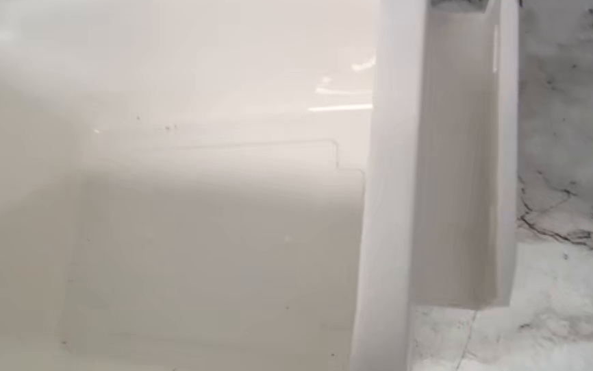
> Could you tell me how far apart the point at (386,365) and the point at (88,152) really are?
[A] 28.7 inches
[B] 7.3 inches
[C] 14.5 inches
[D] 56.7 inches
[C] 14.5 inches
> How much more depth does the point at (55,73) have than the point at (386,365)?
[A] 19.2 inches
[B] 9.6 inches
[B] 9.6 inches
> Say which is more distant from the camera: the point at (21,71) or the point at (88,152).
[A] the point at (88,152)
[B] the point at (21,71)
[A] the point at (88,152)
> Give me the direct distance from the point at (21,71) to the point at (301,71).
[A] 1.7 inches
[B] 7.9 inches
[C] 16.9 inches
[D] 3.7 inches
[B] 7.9 inches
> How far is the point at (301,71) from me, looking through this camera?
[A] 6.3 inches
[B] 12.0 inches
[B] 12.0 inches
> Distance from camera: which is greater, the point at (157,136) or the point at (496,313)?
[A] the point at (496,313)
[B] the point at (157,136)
[B] the point at (157,136)
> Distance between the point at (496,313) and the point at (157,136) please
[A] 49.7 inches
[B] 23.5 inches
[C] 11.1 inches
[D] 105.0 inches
[C] 11.1 inches
